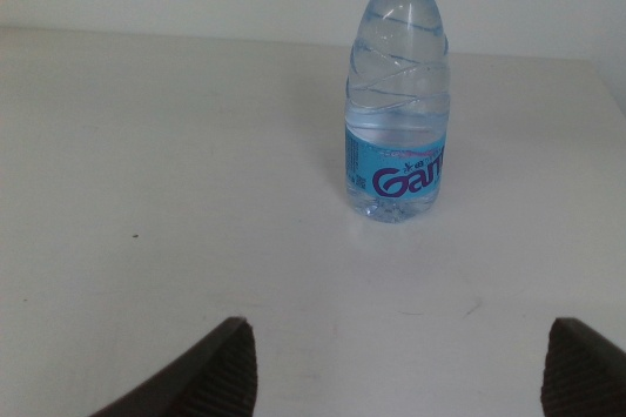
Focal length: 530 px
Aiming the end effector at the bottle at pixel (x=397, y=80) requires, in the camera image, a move up.
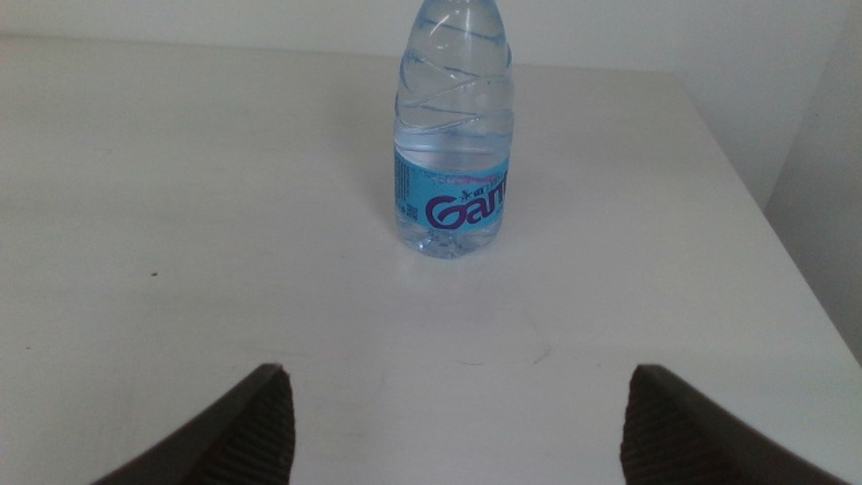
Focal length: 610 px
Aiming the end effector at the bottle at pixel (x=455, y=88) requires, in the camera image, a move up.
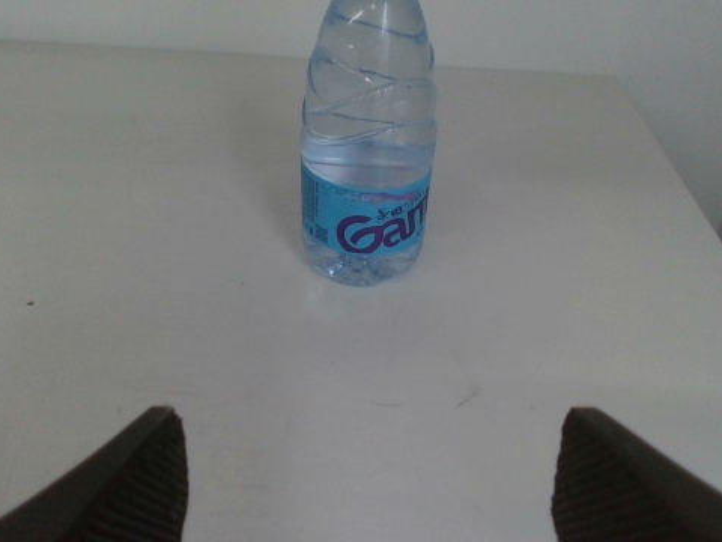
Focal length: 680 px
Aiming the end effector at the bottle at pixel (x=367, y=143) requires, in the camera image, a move up.
